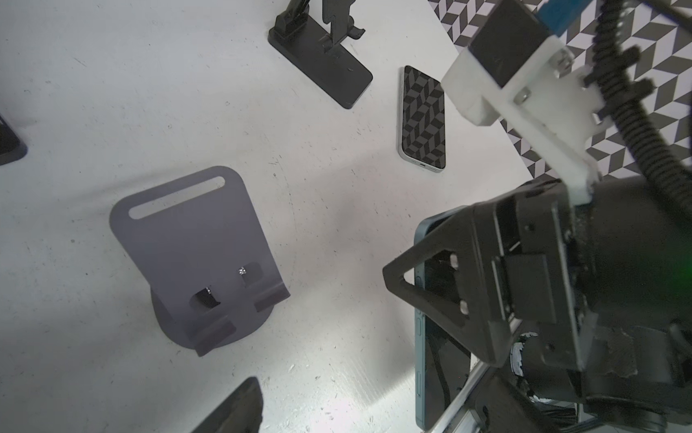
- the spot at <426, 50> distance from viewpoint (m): 0.456
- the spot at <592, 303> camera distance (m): 0.107
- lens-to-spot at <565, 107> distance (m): 0.119
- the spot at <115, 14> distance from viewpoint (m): 0.273
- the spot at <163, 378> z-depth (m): 0.190
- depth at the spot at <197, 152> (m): 0.255
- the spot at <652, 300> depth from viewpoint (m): 0.092
